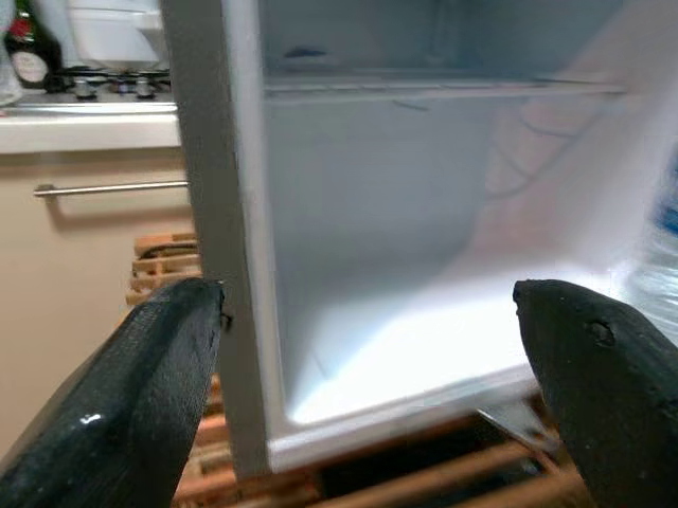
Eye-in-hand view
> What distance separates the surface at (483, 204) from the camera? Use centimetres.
I'd say 49.4 cm.
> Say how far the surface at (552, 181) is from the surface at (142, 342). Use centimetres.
Roughly 50.0 cm in a straight line.
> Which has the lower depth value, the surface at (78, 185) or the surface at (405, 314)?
Looks like the surface at (405, 314).
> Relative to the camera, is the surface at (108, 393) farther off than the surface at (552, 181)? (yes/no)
no
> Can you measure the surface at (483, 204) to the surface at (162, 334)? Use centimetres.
Best guess: 47.4 cm.
